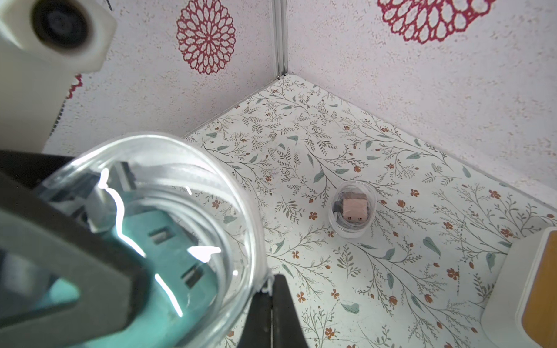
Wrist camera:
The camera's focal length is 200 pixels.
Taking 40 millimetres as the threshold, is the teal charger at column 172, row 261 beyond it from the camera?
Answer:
Yep
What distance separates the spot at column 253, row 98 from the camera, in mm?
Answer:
Approximately 643 millimetres.
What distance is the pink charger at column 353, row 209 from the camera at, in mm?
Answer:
384 millimetres or so.
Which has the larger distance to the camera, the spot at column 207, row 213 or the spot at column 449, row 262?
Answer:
The spot at column 449, row 262 is further away.
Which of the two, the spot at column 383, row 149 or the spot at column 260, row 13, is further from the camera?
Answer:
I think the spot at column 260, row 13.
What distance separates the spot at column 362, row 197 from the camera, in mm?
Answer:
394 millimetres.
